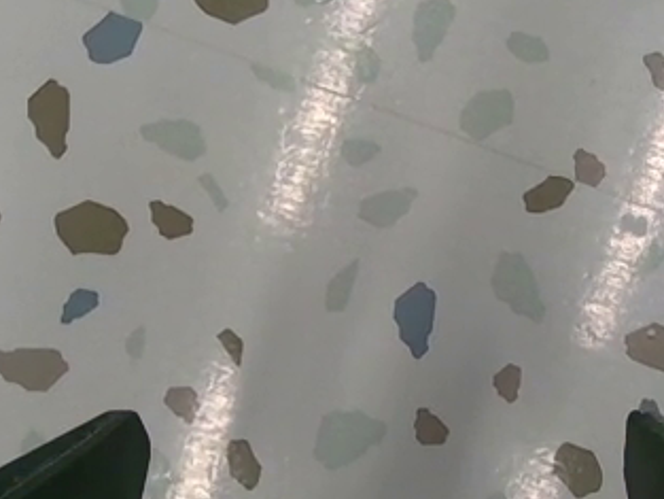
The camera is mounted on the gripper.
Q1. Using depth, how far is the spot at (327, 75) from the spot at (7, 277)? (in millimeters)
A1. 100 millimeters

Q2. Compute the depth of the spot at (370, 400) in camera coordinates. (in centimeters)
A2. 22.1 centimeters

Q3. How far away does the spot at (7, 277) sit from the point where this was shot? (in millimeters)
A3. 228 millimeters

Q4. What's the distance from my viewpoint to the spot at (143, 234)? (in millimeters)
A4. 225 millimeters

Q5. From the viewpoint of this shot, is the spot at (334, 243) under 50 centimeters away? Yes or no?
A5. Yes

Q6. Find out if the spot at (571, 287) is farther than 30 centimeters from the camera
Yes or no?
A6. No

